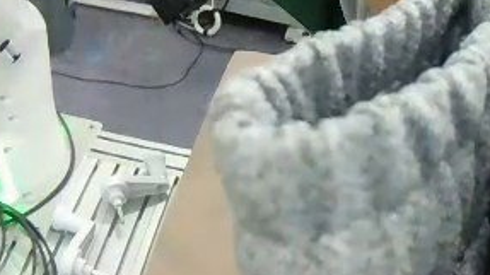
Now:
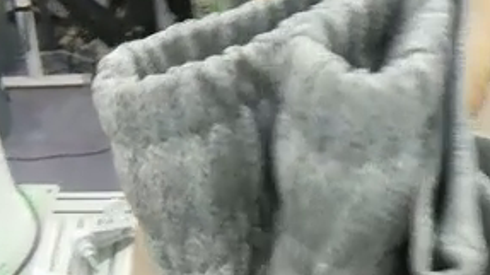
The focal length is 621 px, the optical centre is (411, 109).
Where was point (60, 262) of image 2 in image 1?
[86, 204]
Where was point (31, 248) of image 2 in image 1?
[59, 183]
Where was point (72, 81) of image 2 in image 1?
[142, 10]
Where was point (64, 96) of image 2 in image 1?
[131, 24]
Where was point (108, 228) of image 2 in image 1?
[144, 180]
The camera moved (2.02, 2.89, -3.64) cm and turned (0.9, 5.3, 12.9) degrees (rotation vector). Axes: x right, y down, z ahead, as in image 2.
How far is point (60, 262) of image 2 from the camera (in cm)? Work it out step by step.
Match in image 1: (86, 204)
Lens distortion: too large to triangulate
Depth ≈ 71.7 cm
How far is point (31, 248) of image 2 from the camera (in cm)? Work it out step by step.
Match in image 1: (59, 183)
Lens distortion: too large to triangulate
Depth ≈ 71.5 cm
